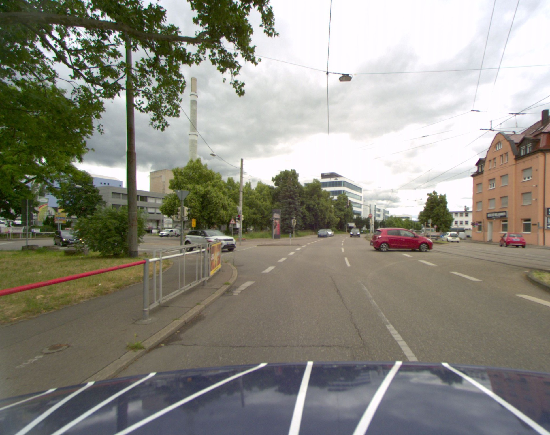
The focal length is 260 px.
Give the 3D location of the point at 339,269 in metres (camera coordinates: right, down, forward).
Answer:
(2.74, 2.16, 10.63)

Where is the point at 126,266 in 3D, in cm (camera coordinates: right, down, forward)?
(-578, 196, 1131)

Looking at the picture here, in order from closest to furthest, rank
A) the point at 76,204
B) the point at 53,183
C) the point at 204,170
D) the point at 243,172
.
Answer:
the point at 53,183
the point at 243,172
the point at 204,170
the point at 76,204

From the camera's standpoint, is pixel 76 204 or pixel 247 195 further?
pixel 247 195

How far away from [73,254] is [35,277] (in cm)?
842

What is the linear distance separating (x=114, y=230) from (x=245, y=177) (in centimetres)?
3042

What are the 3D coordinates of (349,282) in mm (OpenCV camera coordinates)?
(2389, 2045, 7903)

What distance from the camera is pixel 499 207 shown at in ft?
116

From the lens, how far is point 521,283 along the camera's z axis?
665cm

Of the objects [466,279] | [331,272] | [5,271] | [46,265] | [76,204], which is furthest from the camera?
[76,204]

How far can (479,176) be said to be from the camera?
4134 centimetres

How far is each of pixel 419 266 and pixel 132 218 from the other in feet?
42.8

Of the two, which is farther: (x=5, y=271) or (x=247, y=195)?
(x=247, y=195)

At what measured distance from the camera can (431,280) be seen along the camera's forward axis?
24.9 ft

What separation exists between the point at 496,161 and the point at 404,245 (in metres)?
36.1

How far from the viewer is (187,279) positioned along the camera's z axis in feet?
28.3

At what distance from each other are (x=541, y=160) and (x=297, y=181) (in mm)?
41920

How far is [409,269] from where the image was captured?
31.8 feet

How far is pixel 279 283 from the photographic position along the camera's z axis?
809cm

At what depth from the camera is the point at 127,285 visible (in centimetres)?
763

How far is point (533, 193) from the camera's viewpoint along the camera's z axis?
29.1 meters

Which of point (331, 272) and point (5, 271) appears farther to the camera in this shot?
point (5, 271)

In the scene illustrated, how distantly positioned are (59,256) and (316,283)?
53.6 ft
